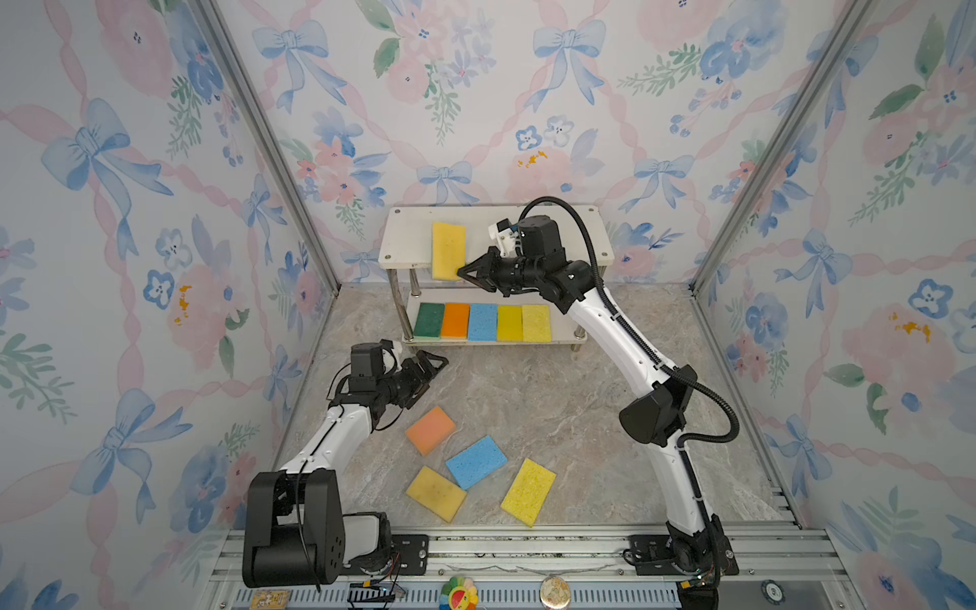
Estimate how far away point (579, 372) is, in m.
1.029
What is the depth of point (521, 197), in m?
1.035
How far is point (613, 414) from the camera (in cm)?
95.6
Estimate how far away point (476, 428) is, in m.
0.931
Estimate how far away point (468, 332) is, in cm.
101.4
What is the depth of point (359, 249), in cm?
115.7
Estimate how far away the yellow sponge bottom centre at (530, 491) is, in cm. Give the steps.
Real size: about 11.4 cm
Edges: (517, 515), (543, 467)
Size in the image = sqrt((543 - 517)^2 + (515 - 467)^2) = 55 px
Focal length: about 380 px
Distance = focal length * real size / size in the image = 380 * 11.4 / 55 = 78.8 cm
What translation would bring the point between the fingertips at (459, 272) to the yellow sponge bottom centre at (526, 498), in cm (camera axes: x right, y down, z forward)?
14.1, 48.0, 3.2
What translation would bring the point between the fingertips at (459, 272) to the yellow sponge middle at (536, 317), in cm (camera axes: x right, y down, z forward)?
18.7, 8.7, 26.5
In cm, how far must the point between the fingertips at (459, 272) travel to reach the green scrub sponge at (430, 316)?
29.1
